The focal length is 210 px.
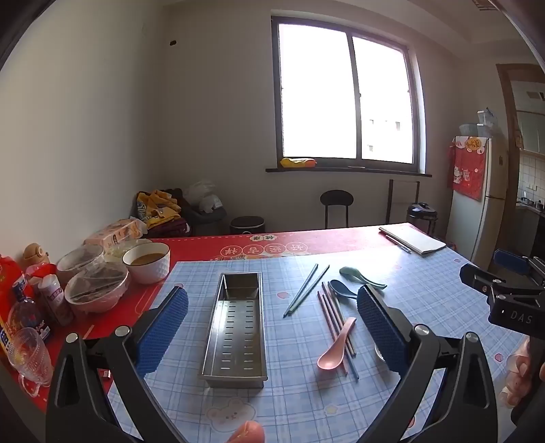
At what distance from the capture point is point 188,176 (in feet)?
4.58

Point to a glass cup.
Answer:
(29, 354)

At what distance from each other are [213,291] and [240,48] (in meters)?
1.64

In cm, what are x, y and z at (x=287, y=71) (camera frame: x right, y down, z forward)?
(13.5, -122.8, 132.7)

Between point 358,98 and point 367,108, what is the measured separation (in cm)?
12.1

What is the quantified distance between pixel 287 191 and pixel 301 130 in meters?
0.51

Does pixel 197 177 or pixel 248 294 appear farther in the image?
pixel 197 177

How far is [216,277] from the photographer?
21.12 inches

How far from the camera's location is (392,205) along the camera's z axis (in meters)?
1.60

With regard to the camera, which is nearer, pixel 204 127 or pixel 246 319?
pixel 246 319

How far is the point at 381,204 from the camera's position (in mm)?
1594

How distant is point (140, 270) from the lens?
453 millimetres

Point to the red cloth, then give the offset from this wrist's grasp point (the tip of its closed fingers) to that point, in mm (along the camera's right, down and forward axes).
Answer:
(307, 242), offset (128, 21, 605)

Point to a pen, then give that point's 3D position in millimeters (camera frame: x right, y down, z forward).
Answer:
(403, 247), at (468, 72, 630)

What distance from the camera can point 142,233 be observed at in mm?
820

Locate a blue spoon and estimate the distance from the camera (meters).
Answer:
[342,289], 0.447 meters

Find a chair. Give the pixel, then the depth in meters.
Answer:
[337, 197], 1.456 meters

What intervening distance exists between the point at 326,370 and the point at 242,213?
132.3 cm

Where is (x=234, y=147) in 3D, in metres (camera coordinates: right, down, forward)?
(-0.256, -0.553, 1.378)

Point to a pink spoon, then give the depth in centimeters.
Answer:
(336, 344), 30.1 centimeters

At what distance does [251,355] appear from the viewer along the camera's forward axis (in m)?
0.30

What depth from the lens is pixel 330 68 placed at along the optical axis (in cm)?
133.3

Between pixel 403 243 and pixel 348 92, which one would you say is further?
pixel 348 92
